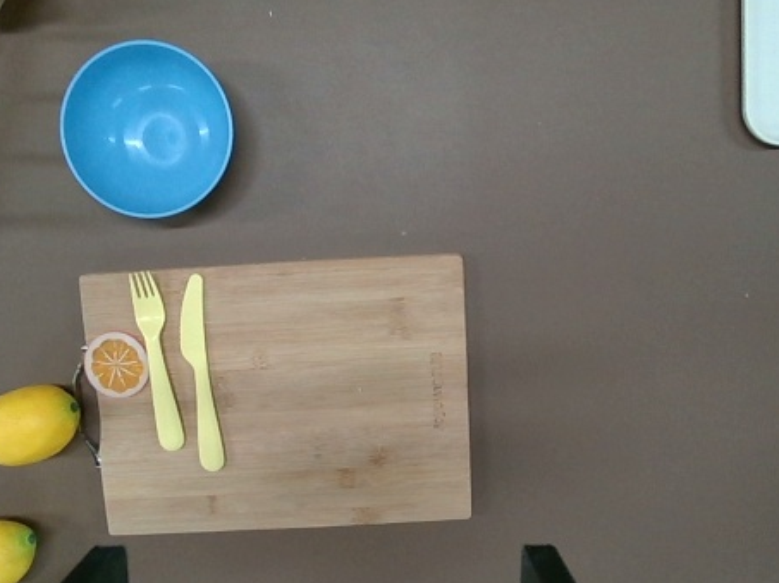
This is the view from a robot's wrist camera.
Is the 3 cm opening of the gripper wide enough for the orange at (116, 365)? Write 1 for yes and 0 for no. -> 0
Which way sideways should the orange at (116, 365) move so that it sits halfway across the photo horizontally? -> Right
